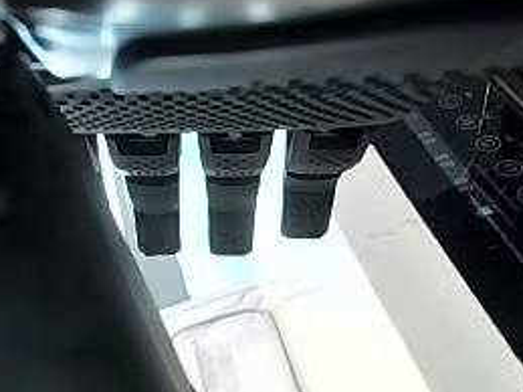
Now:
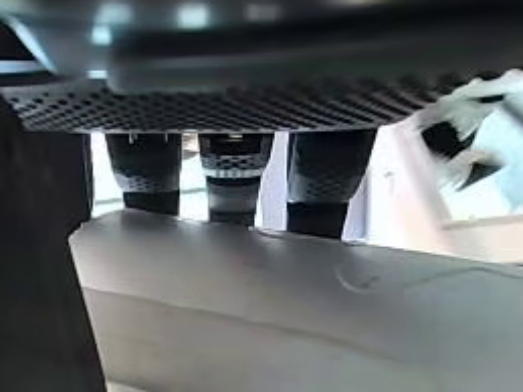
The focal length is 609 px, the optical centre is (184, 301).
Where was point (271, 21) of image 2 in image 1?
on the gripper
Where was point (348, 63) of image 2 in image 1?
on the gripper
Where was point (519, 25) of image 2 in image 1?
on the gripper
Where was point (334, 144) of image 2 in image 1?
on the gripper
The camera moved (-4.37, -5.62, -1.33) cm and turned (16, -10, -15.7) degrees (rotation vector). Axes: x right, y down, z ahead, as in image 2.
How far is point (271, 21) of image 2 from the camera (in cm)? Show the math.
Match in image 1: it moves with the camera, so can't triangulate
Depth ≈ 5.3 cm
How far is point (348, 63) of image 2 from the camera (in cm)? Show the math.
Match in image 1: it moves with the camera, so can't triangulate
Depth ≈ 5.8 cm
